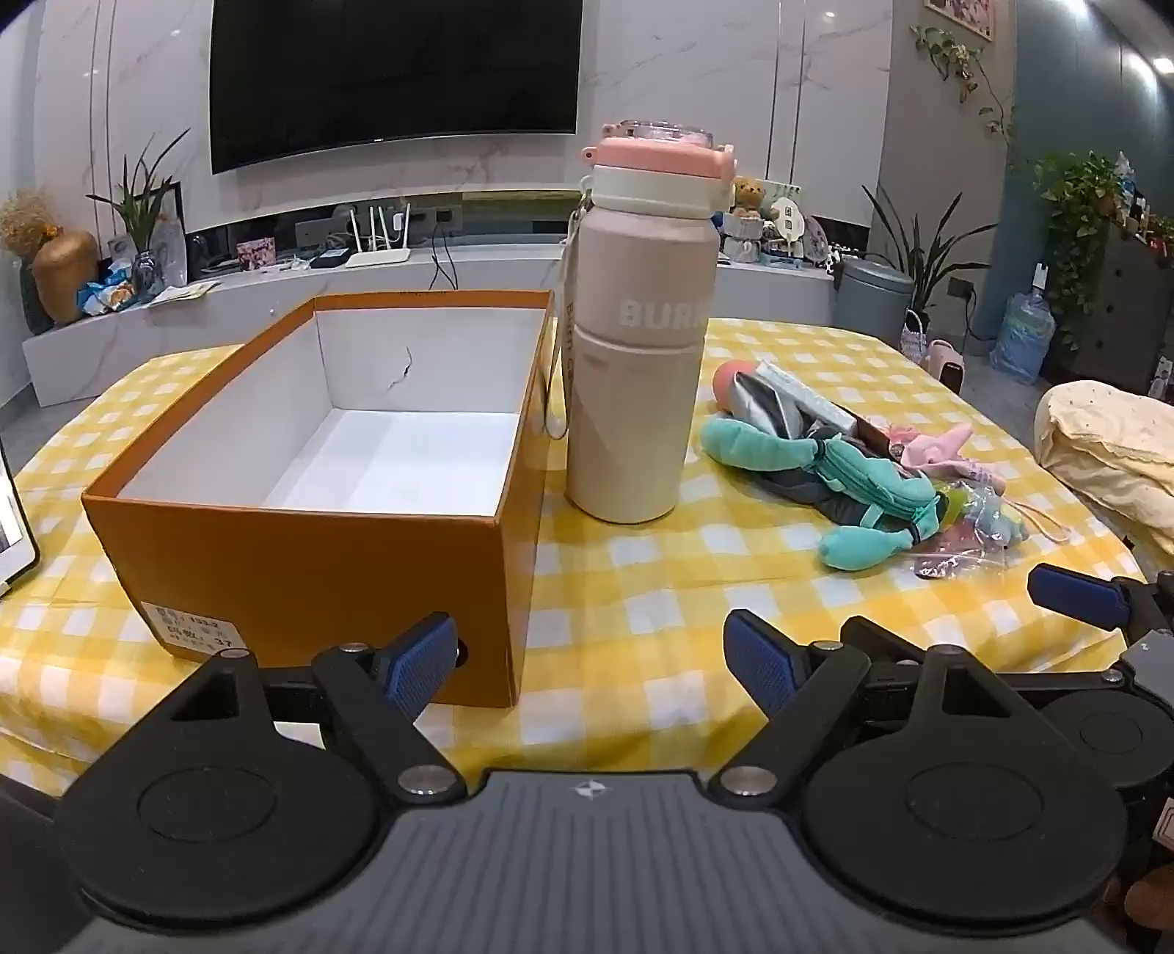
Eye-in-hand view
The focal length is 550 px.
### Would the orange box at [330, 469] mostly fit inside a crop of the image's right half?
No.

### Which edge of the photo, left or right, is the teal plush nearer to?
Right.

### If the orange box at [330, 469] were slid sideways to the farther side edge of the photo, which edge would it reach, right or left?
Right.

